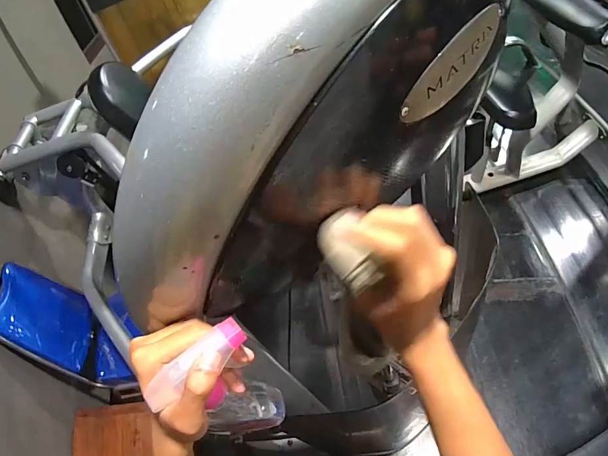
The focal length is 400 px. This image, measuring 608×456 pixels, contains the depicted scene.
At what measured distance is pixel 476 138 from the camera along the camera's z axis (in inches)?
31.14

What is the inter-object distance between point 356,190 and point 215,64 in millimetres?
152

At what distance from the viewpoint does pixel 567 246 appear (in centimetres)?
148.0

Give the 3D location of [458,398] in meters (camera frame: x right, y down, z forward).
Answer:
(0.139, 0.157, 0.321)

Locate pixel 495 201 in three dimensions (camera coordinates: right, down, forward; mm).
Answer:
(904, -111, 1740)

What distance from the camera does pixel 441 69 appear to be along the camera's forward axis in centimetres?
25.6

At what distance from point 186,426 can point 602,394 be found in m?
1.529

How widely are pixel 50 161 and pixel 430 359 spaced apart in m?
1.317

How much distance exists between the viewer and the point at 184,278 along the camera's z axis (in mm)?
268

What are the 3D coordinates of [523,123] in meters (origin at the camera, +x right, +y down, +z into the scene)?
(0.810, -0.368, 1.276)

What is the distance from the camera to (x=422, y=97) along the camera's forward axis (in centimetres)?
25.6

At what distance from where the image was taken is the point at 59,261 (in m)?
1.612

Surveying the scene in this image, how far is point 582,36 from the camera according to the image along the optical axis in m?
1.005

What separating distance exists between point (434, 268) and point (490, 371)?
4.260ft

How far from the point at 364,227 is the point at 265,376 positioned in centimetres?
65.5

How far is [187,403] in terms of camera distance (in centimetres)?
23.3

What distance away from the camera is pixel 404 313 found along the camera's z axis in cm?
29.4
